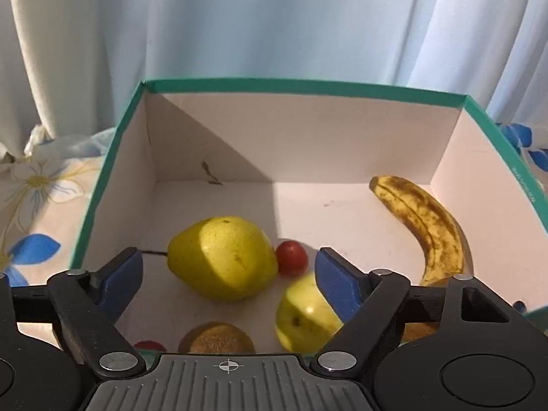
Input: How much distance lies between the pear @ 224,258 and the box @ 285,155, point to point (centimeters)?
Output: 13.8 cm
Input: Between the pear @ 224,258 and the box @ 285,155, which is at greater depth?
Output: the box
Input: How wide is the pear @ 224,258, for grasping purposes (centimeters)?
Output: 5.9 cm
